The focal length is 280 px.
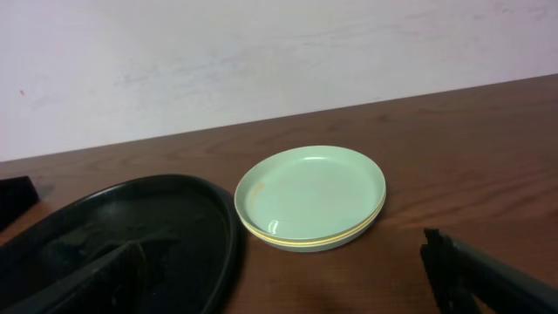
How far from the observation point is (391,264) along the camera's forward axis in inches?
10.61

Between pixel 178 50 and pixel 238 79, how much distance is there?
0.434 feet

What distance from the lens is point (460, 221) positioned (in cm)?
29.7

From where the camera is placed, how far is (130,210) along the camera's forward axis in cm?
43.2

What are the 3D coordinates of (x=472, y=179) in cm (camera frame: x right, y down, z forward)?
(24.3, 2.9, 34.7)

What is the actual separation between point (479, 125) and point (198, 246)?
0.46 meters

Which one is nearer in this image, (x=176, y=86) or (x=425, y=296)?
(x=425, y=296)

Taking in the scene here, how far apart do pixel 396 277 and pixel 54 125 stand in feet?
2.62

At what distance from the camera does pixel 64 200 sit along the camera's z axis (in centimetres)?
51.0

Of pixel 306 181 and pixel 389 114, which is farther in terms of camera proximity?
pixel 389 114

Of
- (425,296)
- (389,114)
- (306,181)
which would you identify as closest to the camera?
(425,296)

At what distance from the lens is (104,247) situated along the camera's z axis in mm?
372

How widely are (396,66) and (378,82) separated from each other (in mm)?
44

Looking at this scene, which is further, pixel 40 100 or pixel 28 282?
pixel 40 100

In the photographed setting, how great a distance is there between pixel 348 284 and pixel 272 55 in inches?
17.50

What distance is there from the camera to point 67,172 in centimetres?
61.9

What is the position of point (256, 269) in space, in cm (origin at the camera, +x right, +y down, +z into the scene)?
(-2.1, 12.0, 29.8)

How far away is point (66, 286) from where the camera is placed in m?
0.07

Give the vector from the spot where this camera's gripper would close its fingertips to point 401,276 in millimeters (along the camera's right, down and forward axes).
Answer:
(115, 76, 163)

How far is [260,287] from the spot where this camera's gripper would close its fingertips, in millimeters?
208

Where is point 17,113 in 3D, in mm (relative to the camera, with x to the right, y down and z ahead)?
(-622, -101, 672)

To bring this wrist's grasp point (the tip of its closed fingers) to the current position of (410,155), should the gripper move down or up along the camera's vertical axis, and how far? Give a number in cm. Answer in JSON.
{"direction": "up", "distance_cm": 3.5}

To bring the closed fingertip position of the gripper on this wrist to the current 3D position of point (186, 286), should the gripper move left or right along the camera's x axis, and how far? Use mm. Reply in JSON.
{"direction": "left", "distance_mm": 94}

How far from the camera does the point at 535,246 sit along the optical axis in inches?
10.11

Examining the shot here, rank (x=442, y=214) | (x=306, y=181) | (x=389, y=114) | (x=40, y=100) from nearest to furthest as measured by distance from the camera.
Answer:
(x=442, y=214) < (x=306, y=181) < (x=389, y=114) < (x=40, y=100)

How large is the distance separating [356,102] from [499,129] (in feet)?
0.85

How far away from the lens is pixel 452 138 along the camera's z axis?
17.08 inches
